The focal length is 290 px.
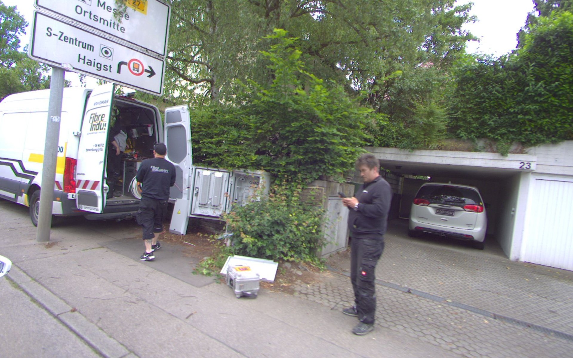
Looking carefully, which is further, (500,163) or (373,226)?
(500,163)

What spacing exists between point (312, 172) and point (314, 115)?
950 millimetres

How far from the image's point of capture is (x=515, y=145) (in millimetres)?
7358

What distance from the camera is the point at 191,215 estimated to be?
5.63 meters

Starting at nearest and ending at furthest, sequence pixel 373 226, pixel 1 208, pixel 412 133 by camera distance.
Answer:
pixel 373 226
pixel 1 208
pixel 412 133

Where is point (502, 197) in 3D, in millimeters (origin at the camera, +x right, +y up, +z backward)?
(7795, -346, -10684)

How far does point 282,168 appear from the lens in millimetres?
5289

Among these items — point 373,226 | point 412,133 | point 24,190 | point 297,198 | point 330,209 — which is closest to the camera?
point 373,226

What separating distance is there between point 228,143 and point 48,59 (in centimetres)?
296

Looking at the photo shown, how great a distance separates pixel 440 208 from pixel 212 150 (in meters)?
6.22

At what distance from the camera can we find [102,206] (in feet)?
14.7

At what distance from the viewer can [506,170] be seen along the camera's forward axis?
7423 millimetres

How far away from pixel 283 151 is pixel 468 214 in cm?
526

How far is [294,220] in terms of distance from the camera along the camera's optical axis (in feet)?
14.7

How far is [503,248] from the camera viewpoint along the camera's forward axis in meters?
8.81

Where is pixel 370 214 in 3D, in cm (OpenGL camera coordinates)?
(83, -27, -297)

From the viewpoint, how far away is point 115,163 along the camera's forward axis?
6100mm

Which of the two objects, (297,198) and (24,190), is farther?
(24,190)

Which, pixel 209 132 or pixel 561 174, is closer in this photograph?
pixel 209 132

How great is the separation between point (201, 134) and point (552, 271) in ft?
27.1

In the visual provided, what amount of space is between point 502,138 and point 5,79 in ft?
115

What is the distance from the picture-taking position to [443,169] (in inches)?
359

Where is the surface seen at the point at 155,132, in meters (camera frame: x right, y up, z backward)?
(-2.95, 1.18, -6.53)
